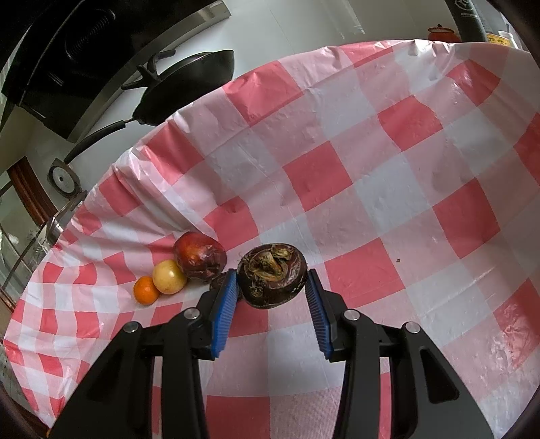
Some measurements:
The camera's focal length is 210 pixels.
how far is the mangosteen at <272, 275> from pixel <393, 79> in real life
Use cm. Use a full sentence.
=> Going straight from pixel <393, 79> to the mangosteen at <272, 275> covers 21.0 cm.
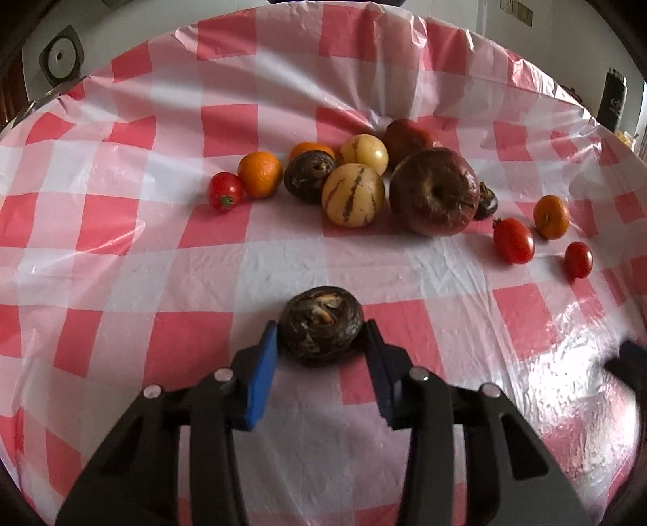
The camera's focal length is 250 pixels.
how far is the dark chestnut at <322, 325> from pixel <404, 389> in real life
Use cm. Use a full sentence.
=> Going straight from pixel <404, 389> to the dark chestnut at <322, 325> covers 4.7 cm.
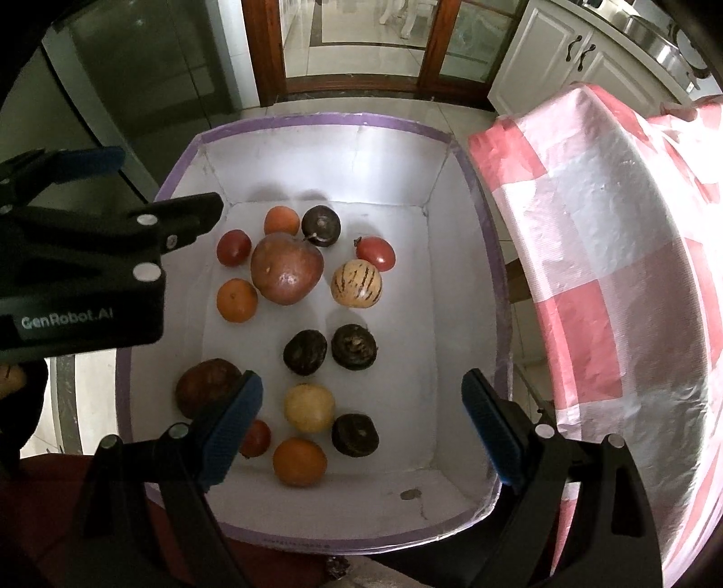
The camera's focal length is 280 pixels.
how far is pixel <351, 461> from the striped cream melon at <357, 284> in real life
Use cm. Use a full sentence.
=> Going straight from the striped cream melon at <357, 284> to pixel <351, 461> covers 16.9 cm.
